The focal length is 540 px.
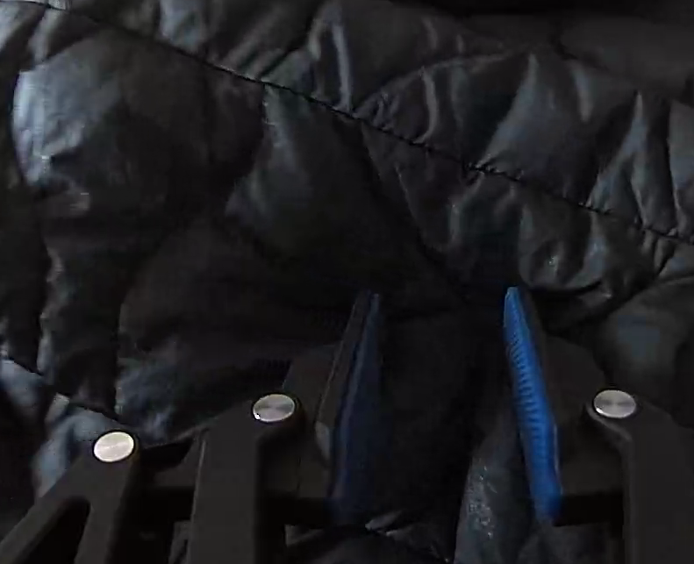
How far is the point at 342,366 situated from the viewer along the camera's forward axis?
97 mm

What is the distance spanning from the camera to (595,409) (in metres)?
0.07

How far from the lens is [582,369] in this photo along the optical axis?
9.0cm

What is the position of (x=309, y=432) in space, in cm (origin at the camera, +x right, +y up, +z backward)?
(-0.6, -2.4, -8.2)

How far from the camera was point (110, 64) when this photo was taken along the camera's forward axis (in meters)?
0.13

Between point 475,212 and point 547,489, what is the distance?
0.08 metres

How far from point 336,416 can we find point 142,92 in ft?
0.32

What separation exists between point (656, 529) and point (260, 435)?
55mm

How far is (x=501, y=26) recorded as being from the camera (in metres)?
0.19

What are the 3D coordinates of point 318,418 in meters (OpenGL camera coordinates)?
(-0.005, -0.022, -0.085)

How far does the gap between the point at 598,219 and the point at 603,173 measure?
1.2 cm

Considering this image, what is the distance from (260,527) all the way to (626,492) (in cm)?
4.6

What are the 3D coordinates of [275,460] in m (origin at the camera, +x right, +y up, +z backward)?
(-0.011, -0.027, -0.077)

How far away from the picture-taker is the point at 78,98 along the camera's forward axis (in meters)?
0.13

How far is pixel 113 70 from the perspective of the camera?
0.419ft

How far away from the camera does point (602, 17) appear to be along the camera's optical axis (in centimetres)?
18.4

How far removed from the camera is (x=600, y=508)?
65 mm
